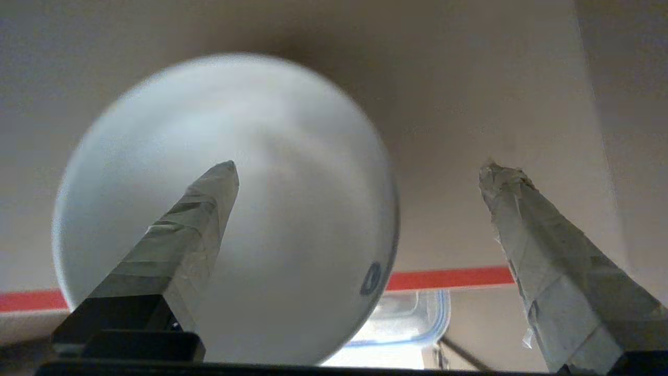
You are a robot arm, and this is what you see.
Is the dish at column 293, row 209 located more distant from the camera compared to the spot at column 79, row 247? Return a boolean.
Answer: True
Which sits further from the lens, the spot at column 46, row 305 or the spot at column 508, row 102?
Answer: The spot at column 508, row 102
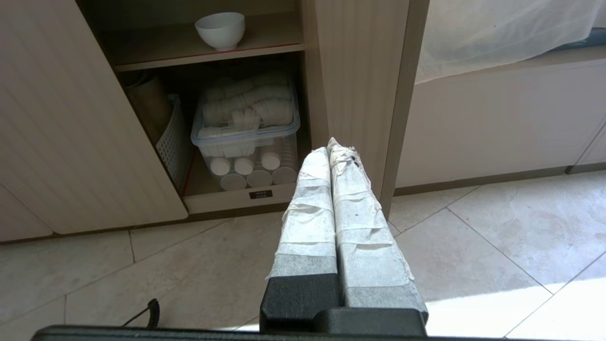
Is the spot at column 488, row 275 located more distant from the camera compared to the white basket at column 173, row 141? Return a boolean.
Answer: False
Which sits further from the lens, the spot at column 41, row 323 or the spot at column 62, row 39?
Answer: The spot at column 41, row 323
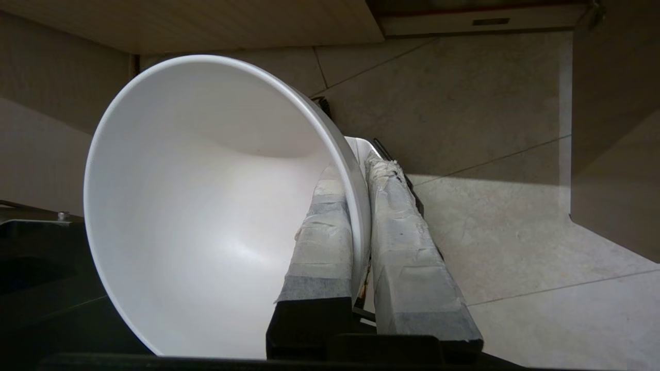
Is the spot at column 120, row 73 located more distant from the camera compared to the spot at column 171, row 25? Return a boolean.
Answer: True
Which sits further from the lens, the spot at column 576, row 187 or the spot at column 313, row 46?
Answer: The spot at column 313, row 46
